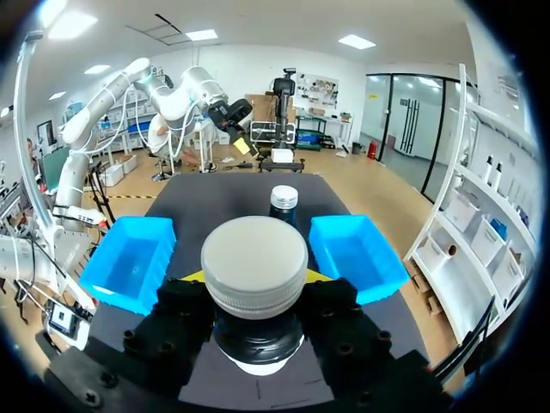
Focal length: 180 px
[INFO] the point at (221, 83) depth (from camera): 3.44 meters
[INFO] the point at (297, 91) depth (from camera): 3.71 meters
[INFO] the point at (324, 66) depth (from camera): 3.35 meters
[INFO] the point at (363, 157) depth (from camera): 3.76 meters
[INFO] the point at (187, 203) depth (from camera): 0.57 meters
